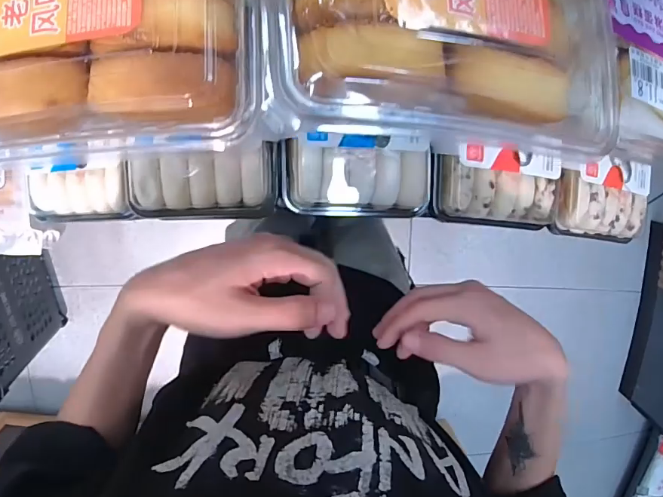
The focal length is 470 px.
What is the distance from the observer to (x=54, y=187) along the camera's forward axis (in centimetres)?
49.5

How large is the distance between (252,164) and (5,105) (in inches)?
11.96

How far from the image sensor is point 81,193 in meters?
0.501

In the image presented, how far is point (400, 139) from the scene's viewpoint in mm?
445

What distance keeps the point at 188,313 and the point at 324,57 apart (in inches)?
6.50

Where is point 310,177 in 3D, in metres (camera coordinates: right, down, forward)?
(-0.019, -0.069, 0.451)

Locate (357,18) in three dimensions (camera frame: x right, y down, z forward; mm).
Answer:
(14, -87, 160)

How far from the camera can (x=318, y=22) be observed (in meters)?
0.160

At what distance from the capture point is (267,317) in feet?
0.831

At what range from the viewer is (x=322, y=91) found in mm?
162

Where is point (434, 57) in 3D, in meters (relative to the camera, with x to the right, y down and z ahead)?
(0.043, -0.073, 0.165)

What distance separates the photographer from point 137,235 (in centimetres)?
114.7

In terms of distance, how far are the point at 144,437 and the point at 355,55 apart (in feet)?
0.849

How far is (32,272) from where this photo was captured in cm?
102.2

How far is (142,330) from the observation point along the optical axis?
0.894ft
